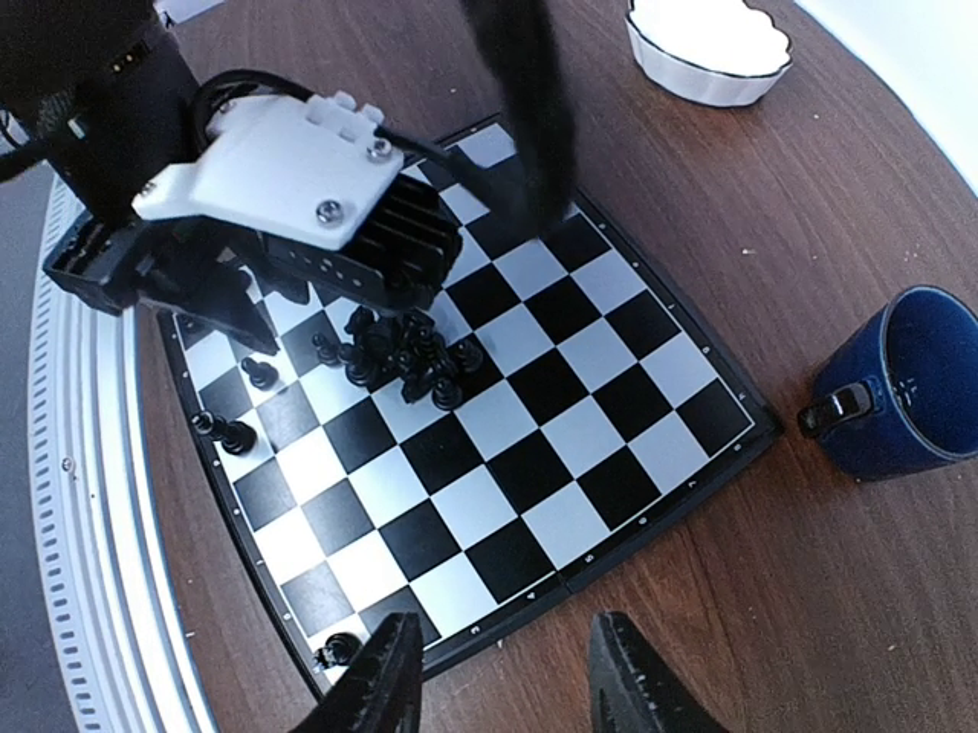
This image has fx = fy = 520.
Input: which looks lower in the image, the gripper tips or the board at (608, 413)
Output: The gripper tips.
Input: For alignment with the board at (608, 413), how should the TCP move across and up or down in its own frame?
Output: Right 5.4 centimetres, down 4.0 centimetres.
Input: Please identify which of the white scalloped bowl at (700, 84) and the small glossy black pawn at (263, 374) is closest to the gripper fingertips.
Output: The small glossy black pawn.
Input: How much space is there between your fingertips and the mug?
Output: 19.6 centimetres.
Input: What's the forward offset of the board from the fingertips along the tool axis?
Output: 16.4 centimetres.
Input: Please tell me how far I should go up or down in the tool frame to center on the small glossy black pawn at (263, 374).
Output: Down 2.8 centimetres.
